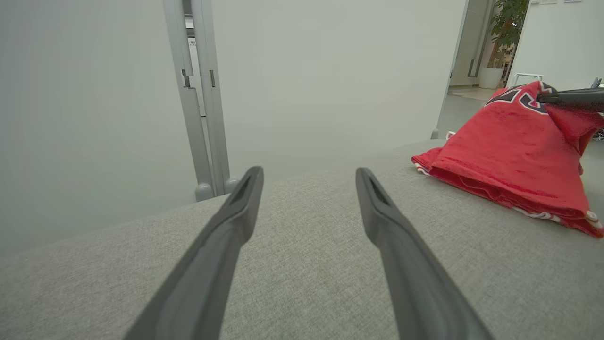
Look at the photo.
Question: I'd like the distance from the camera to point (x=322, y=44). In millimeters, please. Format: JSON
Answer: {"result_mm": 589}

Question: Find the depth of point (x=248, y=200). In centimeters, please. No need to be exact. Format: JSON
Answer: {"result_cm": 8}

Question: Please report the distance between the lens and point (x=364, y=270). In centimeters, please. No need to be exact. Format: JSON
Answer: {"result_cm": 18}

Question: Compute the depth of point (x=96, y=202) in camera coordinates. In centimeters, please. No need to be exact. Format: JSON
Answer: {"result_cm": 46}

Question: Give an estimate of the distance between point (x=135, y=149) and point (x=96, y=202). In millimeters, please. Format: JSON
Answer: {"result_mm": 138}

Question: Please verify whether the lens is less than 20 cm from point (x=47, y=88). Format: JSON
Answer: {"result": false}

